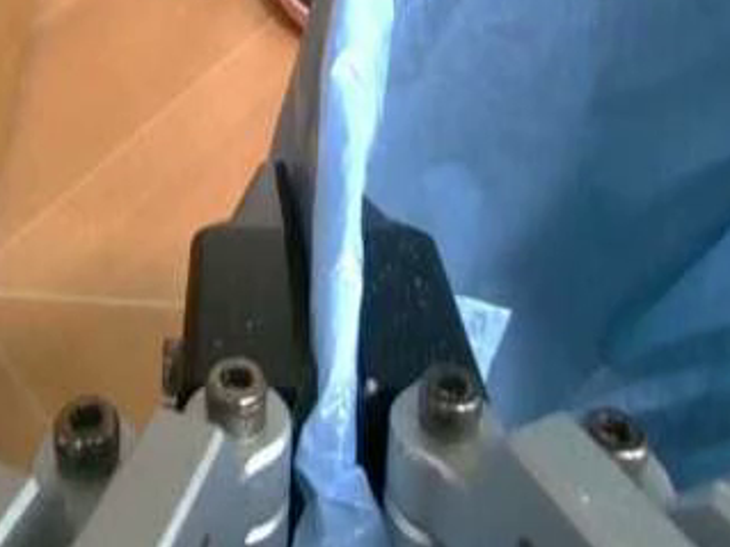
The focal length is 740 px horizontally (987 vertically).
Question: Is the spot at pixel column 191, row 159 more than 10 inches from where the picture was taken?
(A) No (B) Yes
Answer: (B)

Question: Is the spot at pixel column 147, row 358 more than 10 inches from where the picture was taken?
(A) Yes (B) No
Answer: (A)

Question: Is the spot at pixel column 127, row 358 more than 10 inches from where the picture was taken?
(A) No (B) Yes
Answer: (B)

